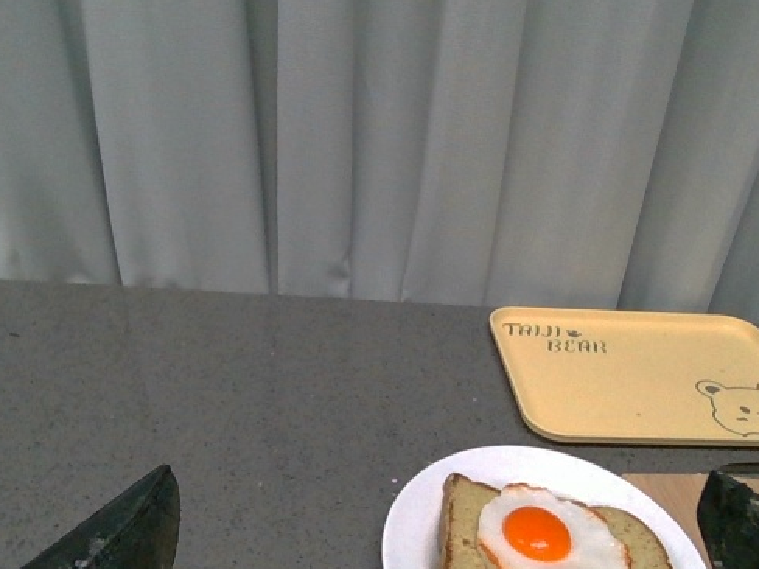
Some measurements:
The plate near (x=417, y=568) sits 298mm from the gripper's fingertips.
